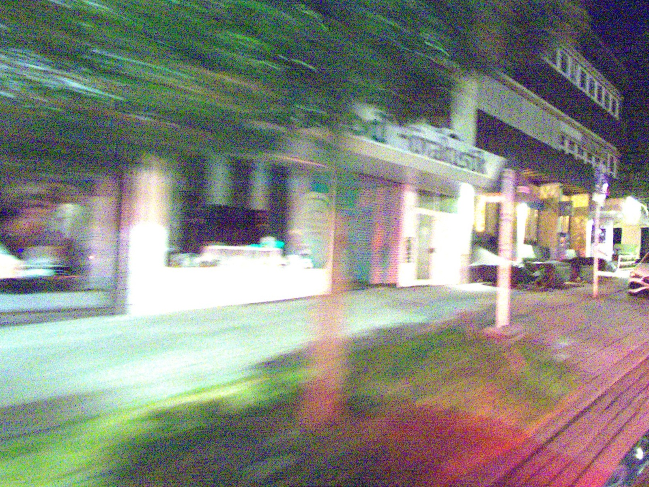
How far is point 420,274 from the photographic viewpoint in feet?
37.8

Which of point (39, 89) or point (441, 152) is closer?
point (39, 89)

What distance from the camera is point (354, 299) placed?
845cm

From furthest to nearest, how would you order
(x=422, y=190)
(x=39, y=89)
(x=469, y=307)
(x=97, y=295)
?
(x=422, y=190), (x=469, y=307), (x=97, y=295), (x=39, y=89)

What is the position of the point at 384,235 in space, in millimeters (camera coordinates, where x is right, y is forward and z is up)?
(1737, 11647, 216)

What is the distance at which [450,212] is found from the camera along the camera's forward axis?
40.7 feet

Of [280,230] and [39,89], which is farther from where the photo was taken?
[280,230]

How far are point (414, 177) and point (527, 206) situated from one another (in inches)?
392

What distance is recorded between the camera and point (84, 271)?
20.7 ft

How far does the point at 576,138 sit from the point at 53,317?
22.2 metres

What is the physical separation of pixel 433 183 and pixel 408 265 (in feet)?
7.51

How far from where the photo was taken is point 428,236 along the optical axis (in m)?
12.0

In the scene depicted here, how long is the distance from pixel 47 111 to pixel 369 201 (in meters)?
11.0

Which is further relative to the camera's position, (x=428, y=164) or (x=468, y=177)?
(x=468, y=177)

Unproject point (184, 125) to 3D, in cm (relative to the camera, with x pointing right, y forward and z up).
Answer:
(-58, 167, 47)

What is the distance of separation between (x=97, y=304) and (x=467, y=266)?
34.7 ft

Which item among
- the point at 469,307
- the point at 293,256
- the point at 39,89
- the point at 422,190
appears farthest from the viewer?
the point at 422,190

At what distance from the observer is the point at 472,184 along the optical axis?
1080 cm

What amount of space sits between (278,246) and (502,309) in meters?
4.95

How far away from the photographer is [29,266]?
6.19 metres

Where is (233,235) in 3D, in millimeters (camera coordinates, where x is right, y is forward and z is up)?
(-1851, 8249, 149)

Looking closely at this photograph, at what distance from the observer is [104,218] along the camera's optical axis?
255 inches

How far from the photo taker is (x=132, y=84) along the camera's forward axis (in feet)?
4.69
